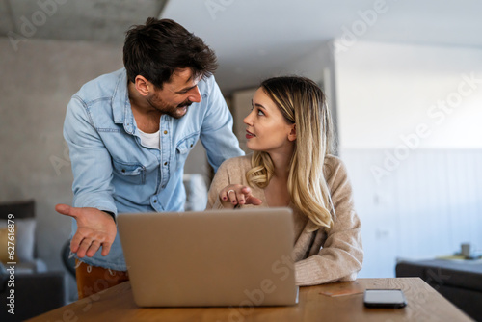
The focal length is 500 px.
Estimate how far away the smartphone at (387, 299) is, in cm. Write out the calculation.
Opposite edges: (363, 298), (405, 299)
True size across the view ≈ 8.8 cm
Size in the image = √((405 - 363)² + (299 - 298)²) = 42 px
Distance = focal length · true size / size in the image = 500 · 8.8 / 42 = 104.8 cm
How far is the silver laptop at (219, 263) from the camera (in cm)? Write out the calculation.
Opposite edges: (125, 261), (293, 254)
True size across the view ≈ 34.1 cm
Size in the image = √((293 - 125)² + (261 - 254)²) = 168 px
Distance = focal length · true size / size in the image = 500 · 34.1 / 168 = 101.5 cm
